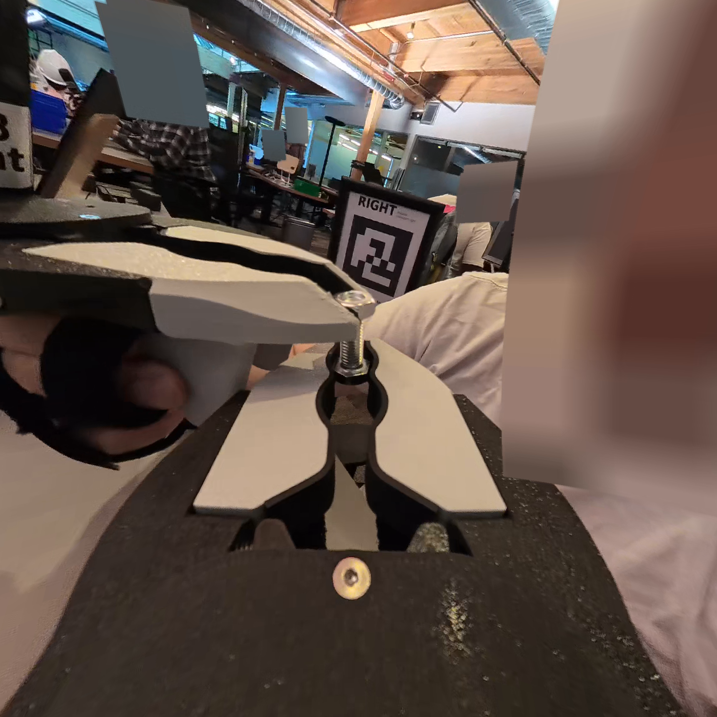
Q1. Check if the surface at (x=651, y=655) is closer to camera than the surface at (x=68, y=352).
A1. no

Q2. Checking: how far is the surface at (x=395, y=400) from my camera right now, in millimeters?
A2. Approximately 92 mm.

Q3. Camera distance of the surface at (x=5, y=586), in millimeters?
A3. The surface at (x=5, y=586) sits about 205 mm away.

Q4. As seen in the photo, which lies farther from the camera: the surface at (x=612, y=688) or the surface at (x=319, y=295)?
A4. The surface at (x=319, y=295) is farther.

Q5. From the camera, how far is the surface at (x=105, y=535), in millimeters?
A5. Estimated at 57 mm.

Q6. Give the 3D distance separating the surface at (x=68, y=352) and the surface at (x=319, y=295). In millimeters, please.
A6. My estimate is 72 mm.

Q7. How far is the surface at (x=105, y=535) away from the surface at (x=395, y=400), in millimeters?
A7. Looks like 71 mm.

